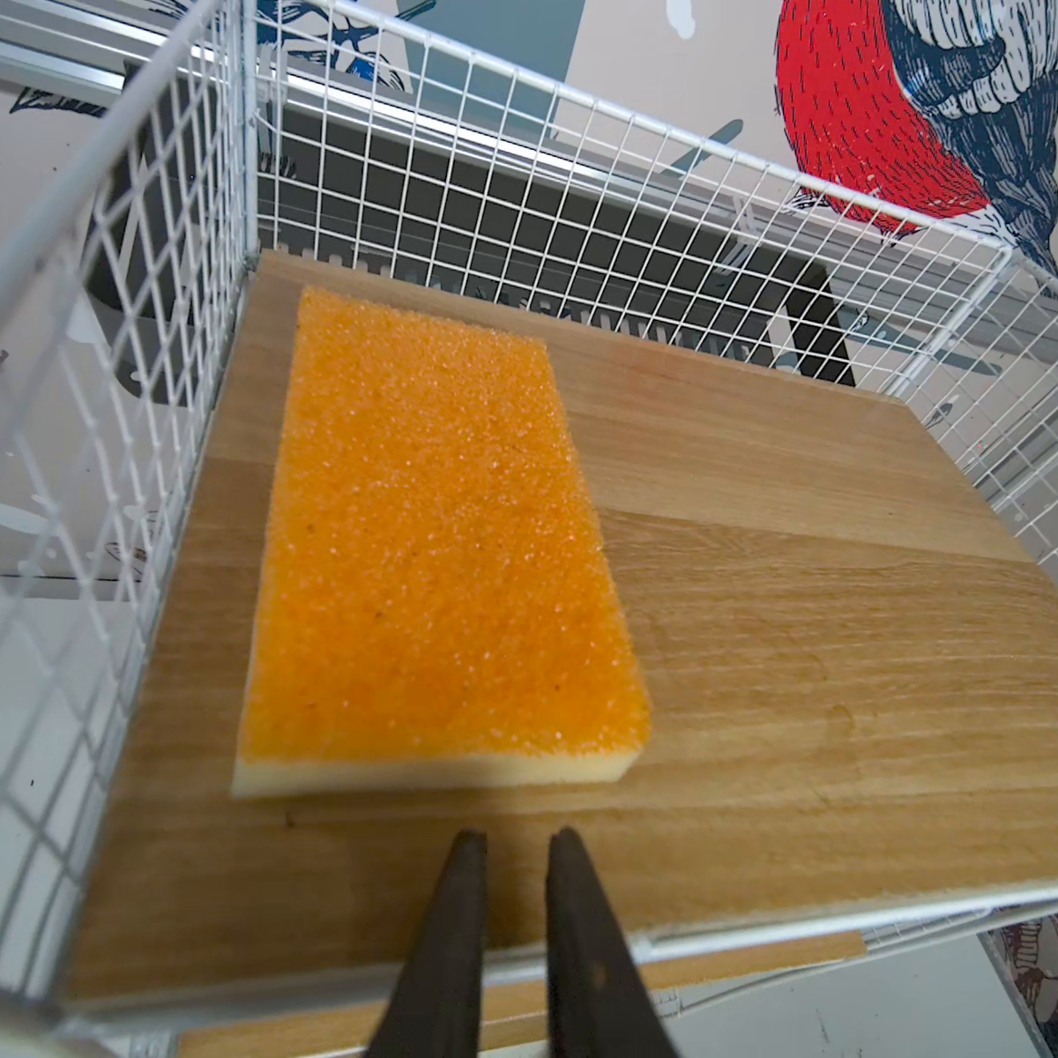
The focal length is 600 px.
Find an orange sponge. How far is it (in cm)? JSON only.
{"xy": [442, 651], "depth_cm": 10.3}
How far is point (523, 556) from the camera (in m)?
0.122
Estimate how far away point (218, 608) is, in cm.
11.3
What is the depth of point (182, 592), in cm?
11.3
